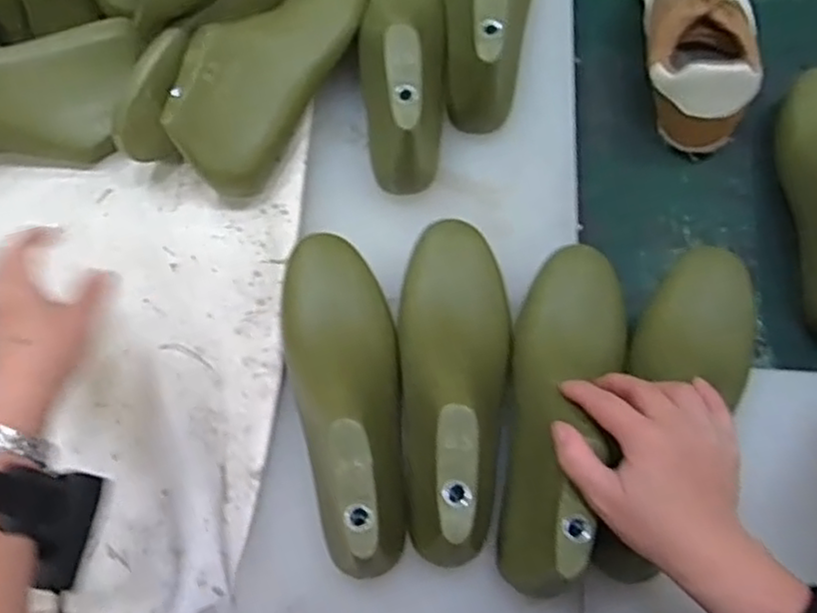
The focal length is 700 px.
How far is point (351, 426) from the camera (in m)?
0.45
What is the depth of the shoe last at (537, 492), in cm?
47.8
